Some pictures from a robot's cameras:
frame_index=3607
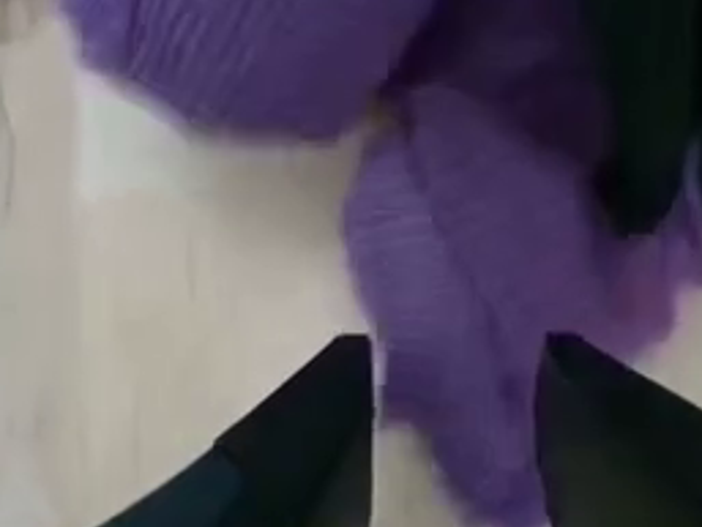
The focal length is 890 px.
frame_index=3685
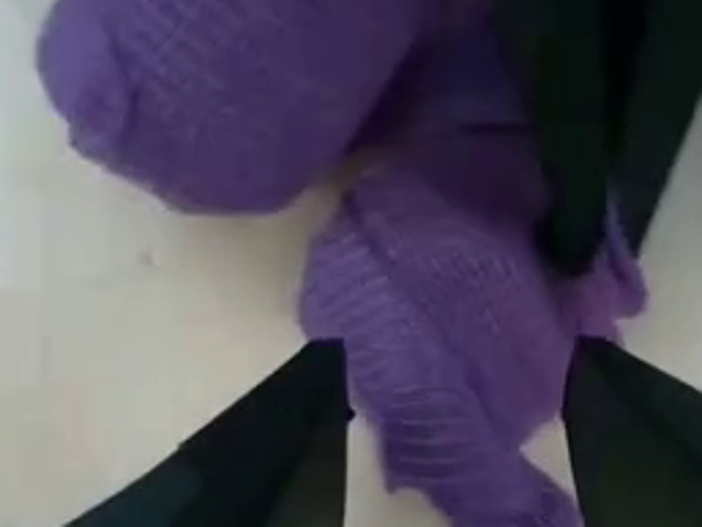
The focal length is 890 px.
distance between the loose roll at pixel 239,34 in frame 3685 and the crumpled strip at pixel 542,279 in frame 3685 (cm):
6
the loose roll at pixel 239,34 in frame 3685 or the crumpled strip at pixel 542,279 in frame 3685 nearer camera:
loose roll
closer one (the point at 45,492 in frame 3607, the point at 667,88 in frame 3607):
point at 667,88 in frame 3607
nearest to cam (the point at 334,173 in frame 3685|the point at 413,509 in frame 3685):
point at 413,509 in frame 3685
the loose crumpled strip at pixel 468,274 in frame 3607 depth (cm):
13
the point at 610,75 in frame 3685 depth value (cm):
12
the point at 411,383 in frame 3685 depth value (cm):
13
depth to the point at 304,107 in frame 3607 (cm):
12
